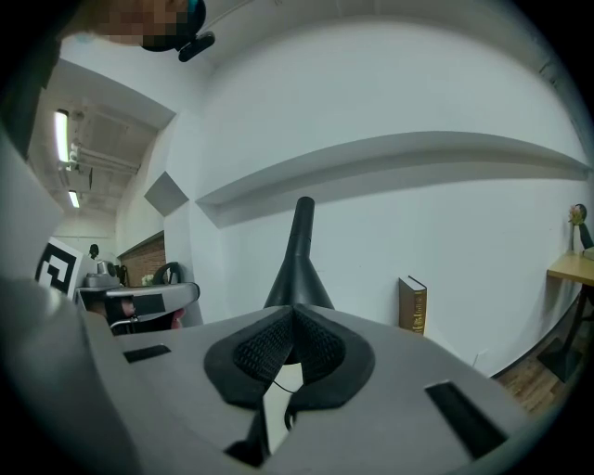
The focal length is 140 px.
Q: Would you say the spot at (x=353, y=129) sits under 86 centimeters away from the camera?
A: Yes.
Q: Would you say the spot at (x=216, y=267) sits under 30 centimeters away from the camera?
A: No.
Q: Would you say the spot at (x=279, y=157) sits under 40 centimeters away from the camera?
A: No.
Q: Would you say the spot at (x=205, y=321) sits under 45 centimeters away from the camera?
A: No.
